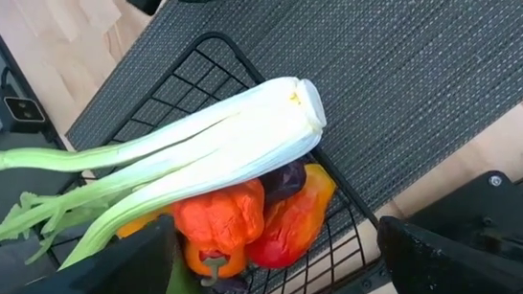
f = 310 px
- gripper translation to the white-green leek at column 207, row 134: 4.1 cm left; 0.7 cm up; 11.1 cm forward
